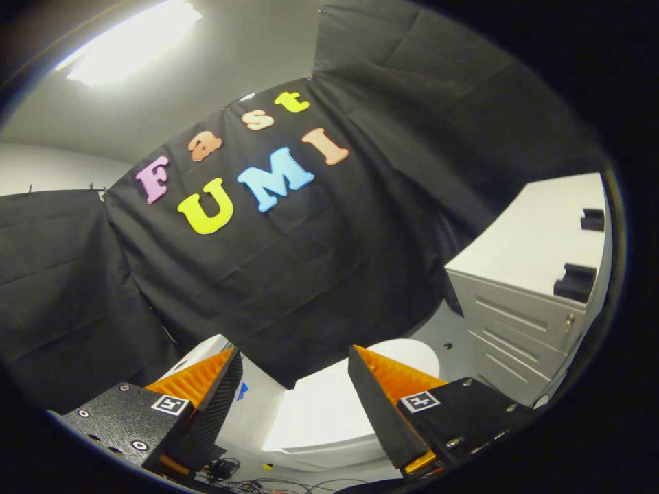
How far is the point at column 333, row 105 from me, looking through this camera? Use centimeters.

It's about 120.3 centimeters away.

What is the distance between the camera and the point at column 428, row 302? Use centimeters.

Approximately 117.4 centimeters.

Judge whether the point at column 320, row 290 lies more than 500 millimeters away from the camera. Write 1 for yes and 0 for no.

1

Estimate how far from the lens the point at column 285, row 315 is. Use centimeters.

Roughly 107.5 centimeters.

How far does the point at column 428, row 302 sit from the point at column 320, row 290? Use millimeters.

Just about 630 millimeters.

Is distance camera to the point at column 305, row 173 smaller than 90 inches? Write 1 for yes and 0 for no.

1

